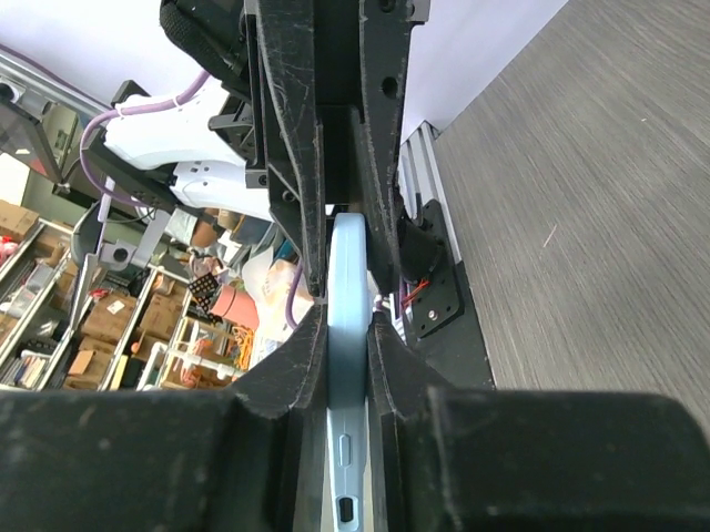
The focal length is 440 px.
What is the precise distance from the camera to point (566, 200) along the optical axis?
1.347 ft

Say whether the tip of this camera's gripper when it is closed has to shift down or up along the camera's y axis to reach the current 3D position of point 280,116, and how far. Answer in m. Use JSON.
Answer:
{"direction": "up", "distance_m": 0.074}

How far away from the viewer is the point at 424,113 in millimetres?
732

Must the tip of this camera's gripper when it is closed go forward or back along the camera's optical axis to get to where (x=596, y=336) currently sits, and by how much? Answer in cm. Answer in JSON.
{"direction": "forward", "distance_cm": 17.9}

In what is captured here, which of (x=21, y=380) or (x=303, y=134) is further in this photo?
(x=21, y=380)

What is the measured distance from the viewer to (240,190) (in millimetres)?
480

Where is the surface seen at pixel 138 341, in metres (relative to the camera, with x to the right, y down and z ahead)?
(-1.883, 0.659, 3.718)

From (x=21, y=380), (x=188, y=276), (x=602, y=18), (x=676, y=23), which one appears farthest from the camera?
(x=188, y=276)

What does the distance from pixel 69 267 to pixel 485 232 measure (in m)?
4.100

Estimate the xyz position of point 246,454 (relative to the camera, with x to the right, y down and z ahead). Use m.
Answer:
(-0.012, 0.020, 0.046)

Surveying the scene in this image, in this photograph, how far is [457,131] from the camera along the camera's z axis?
0.641 meters

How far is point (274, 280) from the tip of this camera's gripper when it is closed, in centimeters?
62.5

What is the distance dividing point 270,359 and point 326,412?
29 mm

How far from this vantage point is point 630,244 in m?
0.337

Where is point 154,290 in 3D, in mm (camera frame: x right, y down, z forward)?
(-1866, 235, 3997)

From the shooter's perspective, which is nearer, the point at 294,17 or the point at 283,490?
the point at 283,490

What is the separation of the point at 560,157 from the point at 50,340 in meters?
4.036

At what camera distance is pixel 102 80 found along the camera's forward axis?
2.234 feet

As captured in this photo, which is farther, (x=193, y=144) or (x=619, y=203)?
(x=193, y=144)

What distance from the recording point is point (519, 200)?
0.465m

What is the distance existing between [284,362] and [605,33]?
1.777 ft

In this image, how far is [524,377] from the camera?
0.367 metres

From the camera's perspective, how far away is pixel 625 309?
31.9 centimetres

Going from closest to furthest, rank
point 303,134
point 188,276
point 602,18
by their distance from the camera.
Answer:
point 303,134 < point 602,18 < point 188,276

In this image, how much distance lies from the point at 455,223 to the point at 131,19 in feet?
1.772

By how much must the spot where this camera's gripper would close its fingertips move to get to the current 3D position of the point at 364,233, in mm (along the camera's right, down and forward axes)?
(5, -29, -3)

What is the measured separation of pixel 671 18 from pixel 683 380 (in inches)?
13.40
